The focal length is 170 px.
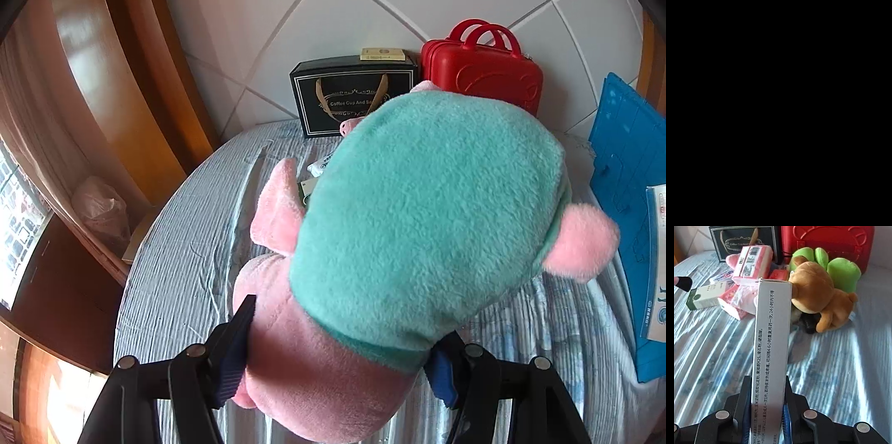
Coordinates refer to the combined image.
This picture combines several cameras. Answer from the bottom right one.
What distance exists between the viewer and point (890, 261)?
581 millimetres

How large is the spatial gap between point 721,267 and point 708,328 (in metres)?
0.294

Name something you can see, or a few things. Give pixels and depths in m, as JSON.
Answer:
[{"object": "bed", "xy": [840, 357], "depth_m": 0.388}, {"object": "white medicine box", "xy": [769, 346], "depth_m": 0.089}]

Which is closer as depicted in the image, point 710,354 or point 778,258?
point 710,354

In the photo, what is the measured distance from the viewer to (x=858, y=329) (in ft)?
1.405

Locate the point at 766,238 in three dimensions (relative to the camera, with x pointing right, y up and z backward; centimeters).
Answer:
(-4.8, 32.7, -52.3)

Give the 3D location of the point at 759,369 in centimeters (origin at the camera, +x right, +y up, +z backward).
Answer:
(-1.2, -1.8, -8.9)

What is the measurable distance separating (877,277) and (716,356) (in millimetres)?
600

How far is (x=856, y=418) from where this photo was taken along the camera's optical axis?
0.995 ft

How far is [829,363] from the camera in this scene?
383 mm

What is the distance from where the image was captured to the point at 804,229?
435mm

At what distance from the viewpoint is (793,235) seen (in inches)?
17.91

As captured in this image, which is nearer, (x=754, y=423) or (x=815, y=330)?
(x=754, y=423)

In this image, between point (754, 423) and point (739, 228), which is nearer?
point (754, 423)

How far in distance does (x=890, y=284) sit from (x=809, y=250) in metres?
0.329

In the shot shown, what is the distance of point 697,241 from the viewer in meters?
0.713

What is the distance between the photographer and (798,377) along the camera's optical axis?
0.371 m

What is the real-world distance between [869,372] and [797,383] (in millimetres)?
171
